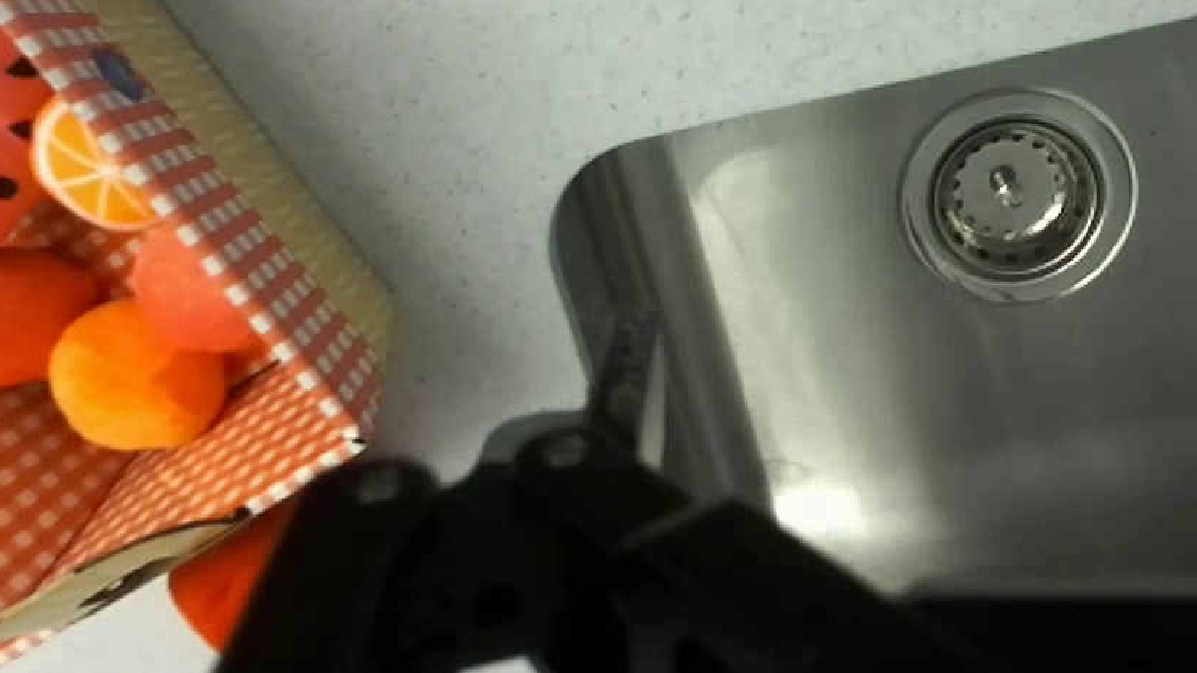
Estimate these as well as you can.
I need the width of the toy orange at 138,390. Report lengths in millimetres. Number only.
59
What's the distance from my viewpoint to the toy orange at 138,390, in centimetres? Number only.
37.1
